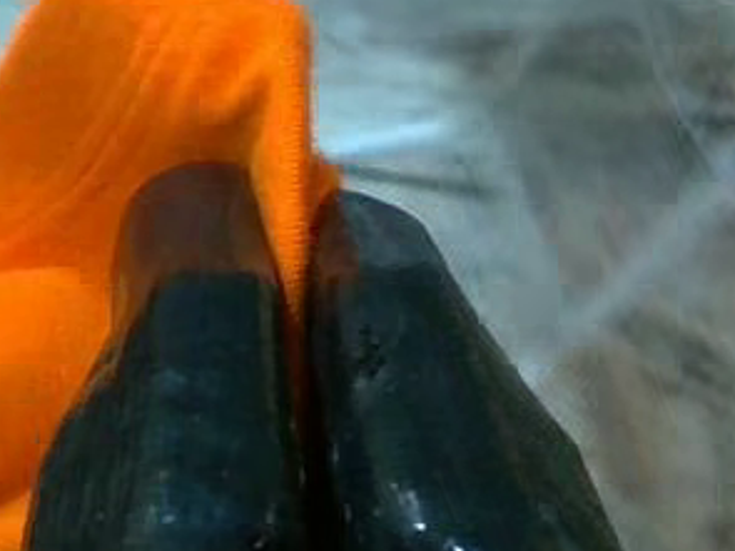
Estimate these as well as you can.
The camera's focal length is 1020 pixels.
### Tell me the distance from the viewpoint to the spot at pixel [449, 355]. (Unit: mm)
68 mm.

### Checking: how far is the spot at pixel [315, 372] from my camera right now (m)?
0.072 m.

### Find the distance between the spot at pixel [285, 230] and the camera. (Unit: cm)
8.0 cm.

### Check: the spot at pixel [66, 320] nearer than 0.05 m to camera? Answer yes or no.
No.

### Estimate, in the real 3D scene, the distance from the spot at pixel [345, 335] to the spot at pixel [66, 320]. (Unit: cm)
4.4 cm.

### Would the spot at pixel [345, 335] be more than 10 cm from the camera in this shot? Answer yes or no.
No.

